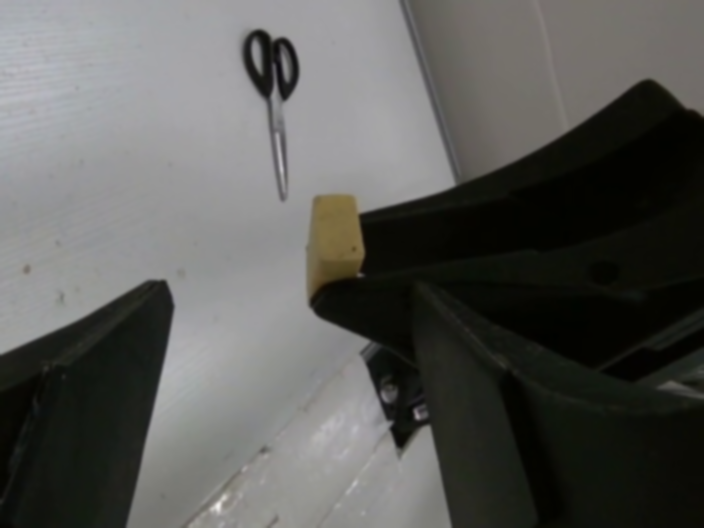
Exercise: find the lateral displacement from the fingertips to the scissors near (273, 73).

2.7 centimeters left.

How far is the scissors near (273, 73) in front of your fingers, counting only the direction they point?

34.1 centimeters.

